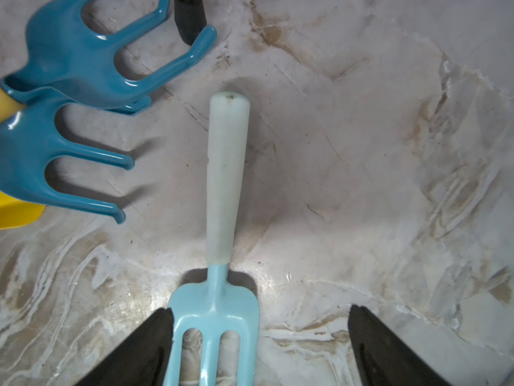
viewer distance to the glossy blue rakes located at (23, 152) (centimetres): 13.5
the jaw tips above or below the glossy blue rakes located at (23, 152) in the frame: below
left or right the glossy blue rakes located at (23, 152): left
